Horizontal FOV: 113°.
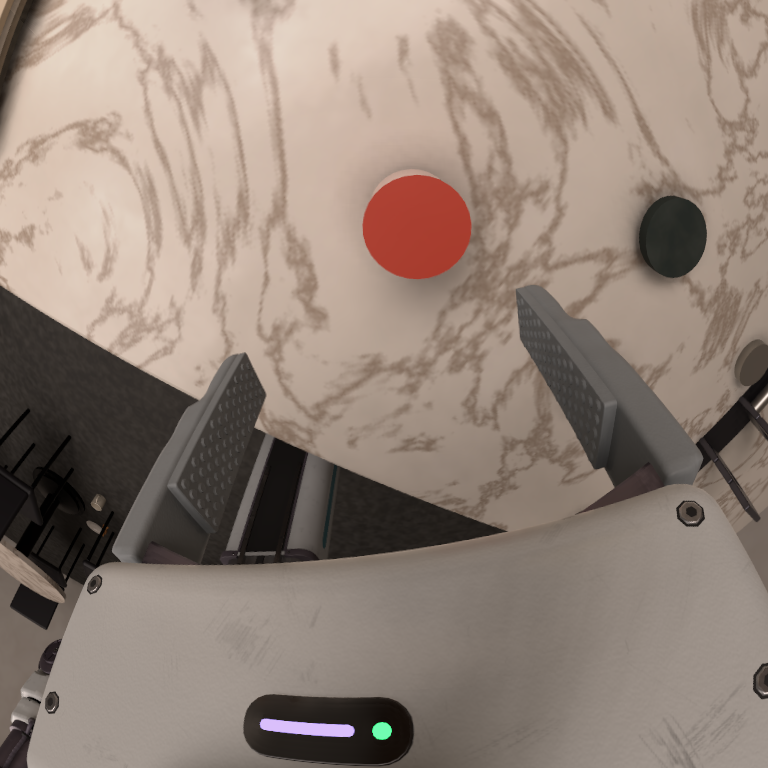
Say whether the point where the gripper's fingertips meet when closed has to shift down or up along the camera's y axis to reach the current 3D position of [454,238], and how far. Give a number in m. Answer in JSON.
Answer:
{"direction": "up", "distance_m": 0.092}

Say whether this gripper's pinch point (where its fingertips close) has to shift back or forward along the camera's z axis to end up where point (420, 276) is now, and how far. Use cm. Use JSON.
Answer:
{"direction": "forward", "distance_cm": 14.3}

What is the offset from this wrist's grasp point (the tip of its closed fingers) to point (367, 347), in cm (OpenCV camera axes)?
(-1.7, -2.5, 28.1)

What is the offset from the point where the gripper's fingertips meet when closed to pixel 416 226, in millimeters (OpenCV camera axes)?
(24, -99, 121)

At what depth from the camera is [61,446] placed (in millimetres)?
1727

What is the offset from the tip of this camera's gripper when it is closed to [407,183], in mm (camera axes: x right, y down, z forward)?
(17, -126, 103)

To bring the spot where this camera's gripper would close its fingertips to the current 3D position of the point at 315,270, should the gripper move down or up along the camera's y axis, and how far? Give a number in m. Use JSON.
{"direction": "up", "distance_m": 0.099}

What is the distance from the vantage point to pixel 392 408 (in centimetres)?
47.4

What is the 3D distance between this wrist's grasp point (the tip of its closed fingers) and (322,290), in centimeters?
26.5

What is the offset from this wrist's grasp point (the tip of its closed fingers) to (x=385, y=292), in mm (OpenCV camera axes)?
(2, -78, 244)

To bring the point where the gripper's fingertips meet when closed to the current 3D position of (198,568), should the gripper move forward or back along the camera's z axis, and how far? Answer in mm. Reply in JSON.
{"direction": "back", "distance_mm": 93}

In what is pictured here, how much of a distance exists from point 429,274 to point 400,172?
103mm

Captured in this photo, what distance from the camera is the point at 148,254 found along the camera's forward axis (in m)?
0.362

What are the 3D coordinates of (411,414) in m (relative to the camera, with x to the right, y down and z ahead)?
(0.034, 0.038, 0.479)

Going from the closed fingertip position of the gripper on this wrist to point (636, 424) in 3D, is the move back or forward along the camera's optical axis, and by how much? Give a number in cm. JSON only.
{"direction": "back", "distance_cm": 7.9}

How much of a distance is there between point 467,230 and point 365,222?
7.5 cm

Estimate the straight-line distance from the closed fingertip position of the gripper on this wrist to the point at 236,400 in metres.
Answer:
0.057

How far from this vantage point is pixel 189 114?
0.280 m

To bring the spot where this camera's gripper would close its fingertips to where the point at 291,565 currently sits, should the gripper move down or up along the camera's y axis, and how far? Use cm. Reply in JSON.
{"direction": "down", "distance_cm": 4.1}

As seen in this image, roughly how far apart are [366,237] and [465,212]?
7.5cm
